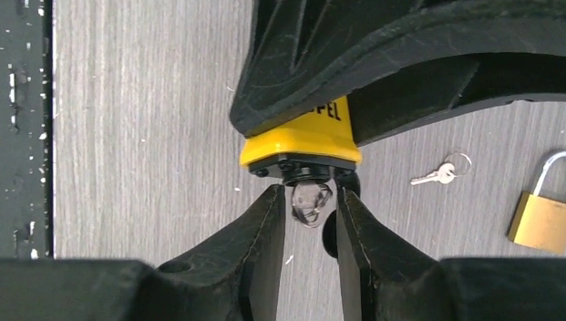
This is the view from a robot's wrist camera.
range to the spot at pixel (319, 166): 150 millimetres
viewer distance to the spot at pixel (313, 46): 116 millimetres
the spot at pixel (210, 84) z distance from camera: 295 millimetres
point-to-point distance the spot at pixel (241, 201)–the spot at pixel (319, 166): 178 millimetres
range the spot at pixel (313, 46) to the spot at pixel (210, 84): 191 millimetres
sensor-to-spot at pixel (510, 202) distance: 367 millimetres
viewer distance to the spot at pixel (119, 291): 34 millimetres
